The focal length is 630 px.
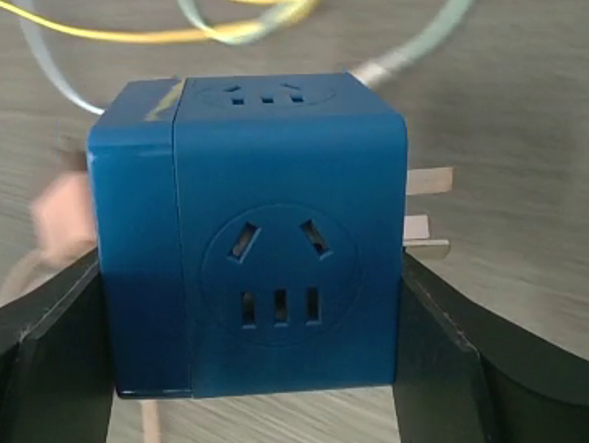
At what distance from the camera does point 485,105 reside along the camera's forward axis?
195 millimetres

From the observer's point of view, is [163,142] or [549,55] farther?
[549,55]

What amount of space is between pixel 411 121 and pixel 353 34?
0.040 m

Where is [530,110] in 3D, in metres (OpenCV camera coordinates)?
(0.069, -0.033, 0.187)

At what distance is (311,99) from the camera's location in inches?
5.07

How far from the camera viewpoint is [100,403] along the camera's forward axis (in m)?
0.122

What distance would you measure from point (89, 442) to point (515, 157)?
0.463ft

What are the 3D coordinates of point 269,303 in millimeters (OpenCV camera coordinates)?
(-5, 16, 122)

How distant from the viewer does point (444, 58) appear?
0.665 feet

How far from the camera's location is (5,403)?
0.257 ft

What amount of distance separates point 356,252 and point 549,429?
58mm

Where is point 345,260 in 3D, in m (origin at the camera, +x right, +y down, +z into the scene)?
(0.009, 0.007, 0.120)

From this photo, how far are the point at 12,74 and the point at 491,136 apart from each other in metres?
0.303

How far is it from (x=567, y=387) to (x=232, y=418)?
0.689ft

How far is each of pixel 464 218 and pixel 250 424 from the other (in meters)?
0.125

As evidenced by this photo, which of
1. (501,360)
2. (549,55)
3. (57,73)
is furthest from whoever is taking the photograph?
(57,73)

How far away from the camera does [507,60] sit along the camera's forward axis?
0.190 meters

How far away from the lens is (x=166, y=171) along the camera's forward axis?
11.2 centimetres

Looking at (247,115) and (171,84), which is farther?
(171,84)

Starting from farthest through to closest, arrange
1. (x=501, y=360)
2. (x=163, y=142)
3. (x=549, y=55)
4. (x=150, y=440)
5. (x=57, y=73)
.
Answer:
(x=57, y=73) → (x=150, y=440) → (x=549, y=55) → (x=163, y=142) → (x=501, y=360)

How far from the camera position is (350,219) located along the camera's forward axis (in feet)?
0.386

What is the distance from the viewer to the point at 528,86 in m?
0.187

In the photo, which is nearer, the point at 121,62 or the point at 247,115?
the point at 247,115
